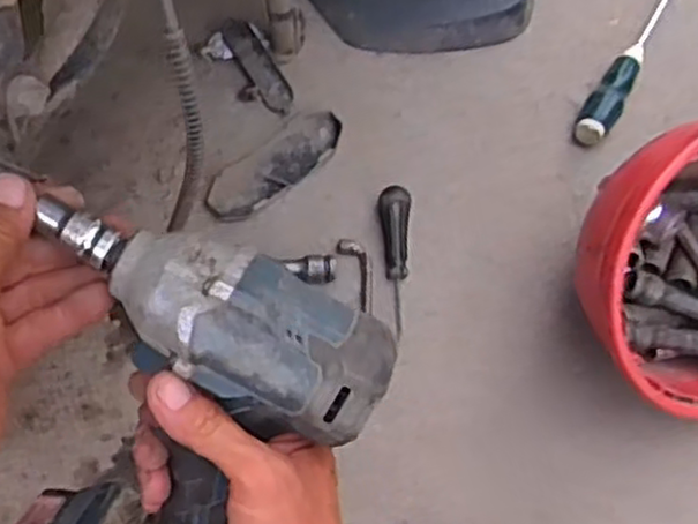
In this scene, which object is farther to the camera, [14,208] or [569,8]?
[569,8]

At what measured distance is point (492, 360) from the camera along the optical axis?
68.5cm

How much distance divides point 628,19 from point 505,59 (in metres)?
0.12

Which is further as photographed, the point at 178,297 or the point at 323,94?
the point at 323,94

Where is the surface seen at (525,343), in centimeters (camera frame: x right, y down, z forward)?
(14.2, 6.8, 69.3)

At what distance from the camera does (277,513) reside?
349mm

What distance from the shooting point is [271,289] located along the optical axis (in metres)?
0.35

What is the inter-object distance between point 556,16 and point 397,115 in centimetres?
19.4

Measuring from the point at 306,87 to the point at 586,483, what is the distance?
0.41m

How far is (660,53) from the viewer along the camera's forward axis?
31.92 inches

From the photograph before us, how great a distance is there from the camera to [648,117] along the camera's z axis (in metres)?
0.79

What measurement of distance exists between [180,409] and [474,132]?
19.05 inches

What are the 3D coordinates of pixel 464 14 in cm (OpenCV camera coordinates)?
(9.8, -21.2, 77.4)

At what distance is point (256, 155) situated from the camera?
73.0 centimetres

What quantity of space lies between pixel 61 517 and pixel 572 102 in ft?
1.90

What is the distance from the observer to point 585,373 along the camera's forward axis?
27.17 inches

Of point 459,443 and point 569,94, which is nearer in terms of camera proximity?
point 459,443

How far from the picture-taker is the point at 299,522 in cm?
35.5

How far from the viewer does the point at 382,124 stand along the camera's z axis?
0.75 metres

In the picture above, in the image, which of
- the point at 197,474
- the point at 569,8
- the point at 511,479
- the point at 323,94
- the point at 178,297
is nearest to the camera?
the point at 178,297

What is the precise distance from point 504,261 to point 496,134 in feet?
0.41

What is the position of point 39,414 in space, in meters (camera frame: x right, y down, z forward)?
(-0.244, 0.120, 0.632)

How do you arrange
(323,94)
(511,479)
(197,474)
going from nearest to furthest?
(197,474)
(511,479)
(323,94)
